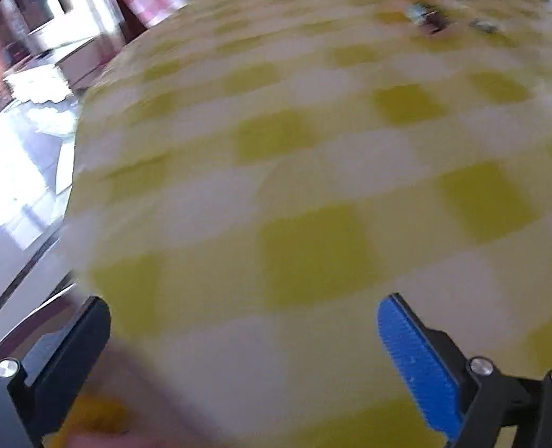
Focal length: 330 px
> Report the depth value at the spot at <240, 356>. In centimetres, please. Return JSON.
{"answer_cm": 14.5}
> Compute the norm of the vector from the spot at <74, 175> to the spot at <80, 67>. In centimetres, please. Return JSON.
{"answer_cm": 287.4}
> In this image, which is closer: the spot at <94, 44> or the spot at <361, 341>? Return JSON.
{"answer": "spot at <361, 341>"}
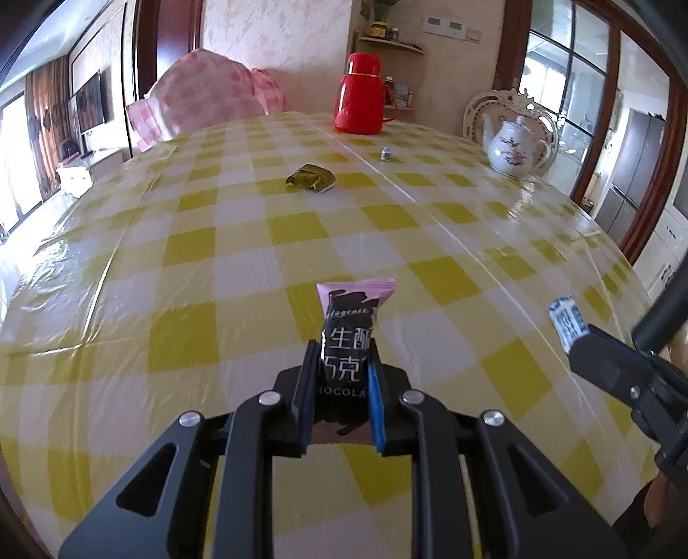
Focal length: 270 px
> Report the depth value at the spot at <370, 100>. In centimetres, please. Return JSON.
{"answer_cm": 56.4}
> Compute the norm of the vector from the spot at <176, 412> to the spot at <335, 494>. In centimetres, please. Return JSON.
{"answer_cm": 10.2}
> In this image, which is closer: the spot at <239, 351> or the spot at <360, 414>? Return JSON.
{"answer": "spot at <360, 414>"}
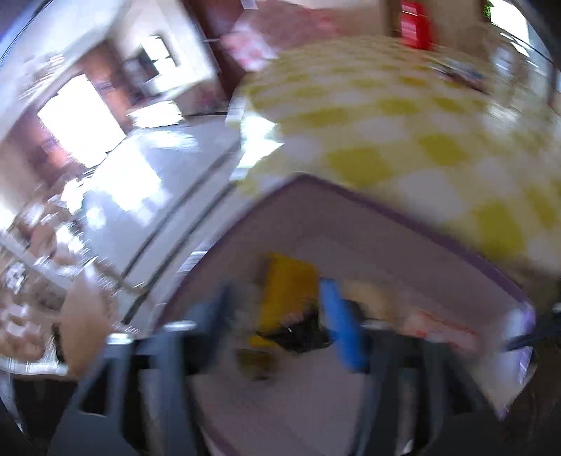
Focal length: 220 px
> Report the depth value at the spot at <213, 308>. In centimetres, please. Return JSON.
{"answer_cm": 8.7}
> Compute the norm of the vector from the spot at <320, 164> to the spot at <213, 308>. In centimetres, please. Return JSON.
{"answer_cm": 18.0}
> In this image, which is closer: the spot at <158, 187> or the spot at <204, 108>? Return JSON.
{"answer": "spot at <158, 187>"}
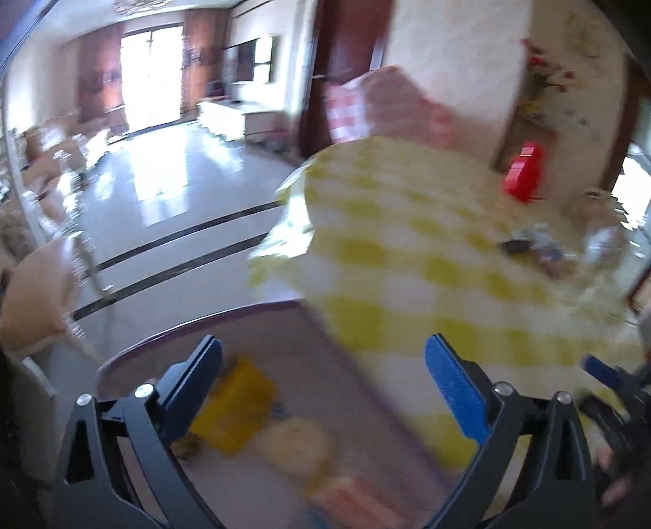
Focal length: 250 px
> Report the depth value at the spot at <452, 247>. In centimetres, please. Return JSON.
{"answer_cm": 36.4}
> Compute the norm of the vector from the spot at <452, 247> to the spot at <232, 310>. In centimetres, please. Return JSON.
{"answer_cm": 33.0}
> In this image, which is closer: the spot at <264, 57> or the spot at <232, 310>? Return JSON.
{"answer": "spot at <232, 310>"}
